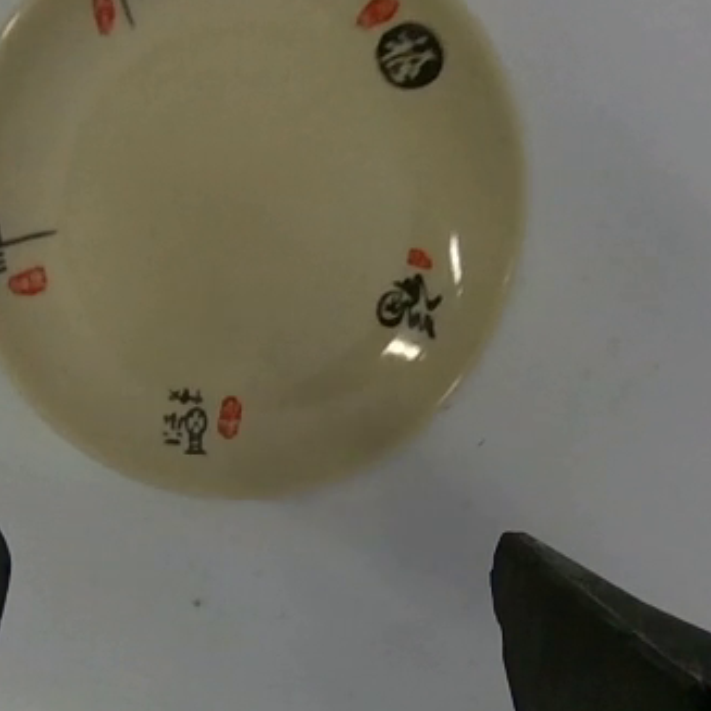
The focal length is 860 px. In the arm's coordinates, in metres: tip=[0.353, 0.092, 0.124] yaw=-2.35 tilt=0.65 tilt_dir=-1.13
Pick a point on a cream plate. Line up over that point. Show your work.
Cream plate: pixel (242, 166)
Where the gripper would land: (173, 415)
Gap right in the image: about 0.020 m
Gap up in the image: about 0.068 m
Image right, in the arm's axes = (cos(yaw), sin(yaw)) = (cos(-2.35), sin(-2.35)) = (-0.703, -0.711)
Image up, in the arm's axes = (-sin(yaw), cos(yaw)) = (0.711, -0.703)
Move = gap right * image right + gap up * image up = 0.020 * (-0.703, -0.711) + 0.068 * (0.711, -0.703) = (0.034, -0.062) m
Target = tip + move = (0.353, 0.092) + (0.034, -0.062) = (0.387, 0.030) m
Distance to move = sqrt(0.034^2 + (-0.062)^2) = 0.071 m
Lined up to begin with (within 0.02 m)? 0.071 >= 0.02, so no
